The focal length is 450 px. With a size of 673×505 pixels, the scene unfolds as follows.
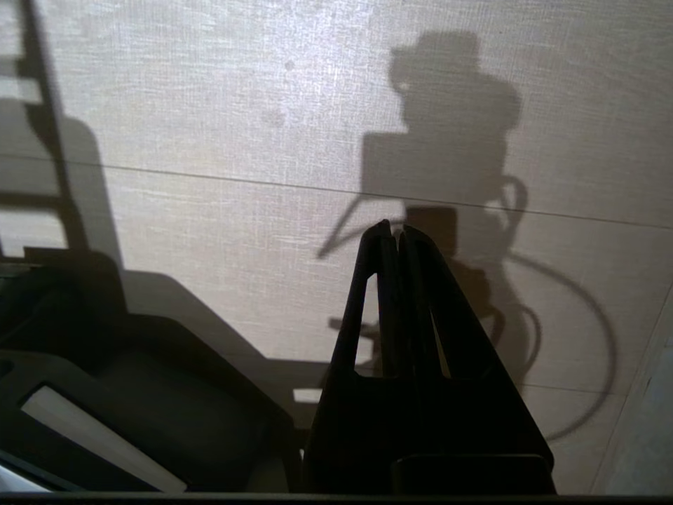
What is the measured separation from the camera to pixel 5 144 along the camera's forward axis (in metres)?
0.44

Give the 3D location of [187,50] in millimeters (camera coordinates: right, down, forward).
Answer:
(-128, -175, 398)

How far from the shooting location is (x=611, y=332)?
1.525 ft

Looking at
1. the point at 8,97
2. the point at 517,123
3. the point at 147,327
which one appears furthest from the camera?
the point at 147,327

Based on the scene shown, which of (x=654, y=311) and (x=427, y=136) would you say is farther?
(x=654, y=311)

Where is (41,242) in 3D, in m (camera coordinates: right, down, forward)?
(-0.301, -0.011, 0.479)

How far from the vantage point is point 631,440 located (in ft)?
1.70

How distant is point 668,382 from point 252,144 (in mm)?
521

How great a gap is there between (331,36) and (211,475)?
0.36m

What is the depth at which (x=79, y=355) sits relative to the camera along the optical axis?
47.4 cm

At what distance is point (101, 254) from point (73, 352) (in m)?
0.10

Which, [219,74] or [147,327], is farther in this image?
[147,327]

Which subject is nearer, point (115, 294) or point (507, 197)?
point (507, 197)

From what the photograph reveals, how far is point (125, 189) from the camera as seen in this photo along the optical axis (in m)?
0.45

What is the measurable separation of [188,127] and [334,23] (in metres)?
0.16

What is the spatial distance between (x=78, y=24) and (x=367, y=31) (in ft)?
0.81

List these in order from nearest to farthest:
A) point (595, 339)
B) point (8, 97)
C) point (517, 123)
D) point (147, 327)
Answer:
point (517, 123)
point (8, 97)
point (595, 339)
point (147, 327)

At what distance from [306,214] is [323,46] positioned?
152 millimetres

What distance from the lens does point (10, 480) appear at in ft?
0.83

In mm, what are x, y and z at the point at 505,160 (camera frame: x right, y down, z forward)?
(156, -85, 408)

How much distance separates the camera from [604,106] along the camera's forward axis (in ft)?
1.26

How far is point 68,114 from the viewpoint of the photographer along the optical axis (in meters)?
0.43

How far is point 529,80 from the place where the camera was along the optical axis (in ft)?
1.25
